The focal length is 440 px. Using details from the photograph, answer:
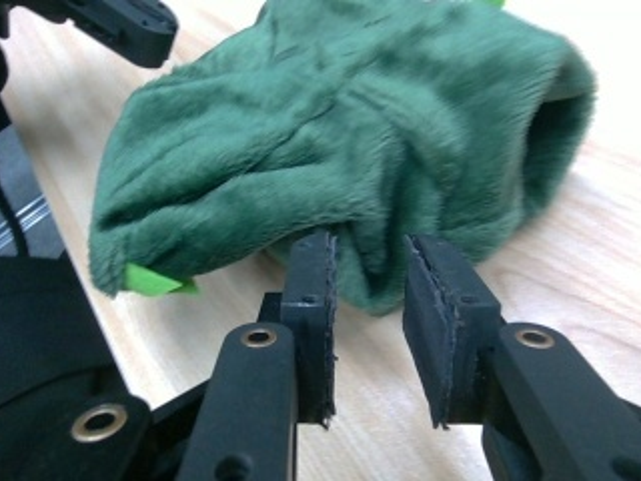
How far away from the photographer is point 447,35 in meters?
0.134

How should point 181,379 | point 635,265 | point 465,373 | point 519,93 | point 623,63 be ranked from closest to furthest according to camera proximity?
point 465,373 → point 519,93 → point 635,265 → point 181,379 → point 623,63

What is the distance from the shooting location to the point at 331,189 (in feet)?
0.392

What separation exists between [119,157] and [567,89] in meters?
0.152

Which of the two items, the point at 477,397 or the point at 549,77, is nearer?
the point at 477,397

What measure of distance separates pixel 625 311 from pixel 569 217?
0.129 feet

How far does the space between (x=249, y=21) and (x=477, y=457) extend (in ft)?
0.954

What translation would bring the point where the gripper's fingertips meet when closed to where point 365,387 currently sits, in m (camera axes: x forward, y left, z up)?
(0.036, -0.004, -0.044)

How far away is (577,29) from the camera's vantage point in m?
0.212

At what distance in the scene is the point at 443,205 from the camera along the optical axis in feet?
0.399

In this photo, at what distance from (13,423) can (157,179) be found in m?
0.122

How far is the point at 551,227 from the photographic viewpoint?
160 mm

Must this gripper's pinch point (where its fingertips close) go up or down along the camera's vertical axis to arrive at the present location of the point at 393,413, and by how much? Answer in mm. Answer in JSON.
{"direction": "down", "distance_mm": 50}

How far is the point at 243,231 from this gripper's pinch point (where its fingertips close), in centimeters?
3.6

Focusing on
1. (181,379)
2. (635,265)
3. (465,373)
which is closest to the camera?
(465,373)

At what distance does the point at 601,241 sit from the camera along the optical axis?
0.499 ft

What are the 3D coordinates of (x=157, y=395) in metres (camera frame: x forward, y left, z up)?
(0.168, 0.062, -0.059)

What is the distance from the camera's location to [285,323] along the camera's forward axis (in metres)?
0.074

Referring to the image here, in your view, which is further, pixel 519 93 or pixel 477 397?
pixel 519 93

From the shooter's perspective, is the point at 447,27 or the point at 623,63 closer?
the point at 447,27

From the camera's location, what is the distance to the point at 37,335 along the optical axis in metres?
0.200

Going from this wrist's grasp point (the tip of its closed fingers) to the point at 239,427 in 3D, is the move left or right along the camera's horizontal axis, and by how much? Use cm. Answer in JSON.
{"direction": "left", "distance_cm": 2.2}

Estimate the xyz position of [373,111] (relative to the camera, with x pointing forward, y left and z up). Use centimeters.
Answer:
(12.7, -1.6, 3.8)

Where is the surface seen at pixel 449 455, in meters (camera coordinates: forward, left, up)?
(0.130, -0.039, -0.065)

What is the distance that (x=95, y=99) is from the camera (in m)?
0.301

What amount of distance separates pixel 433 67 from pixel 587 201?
0.084 metres

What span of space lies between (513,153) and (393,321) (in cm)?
7.2
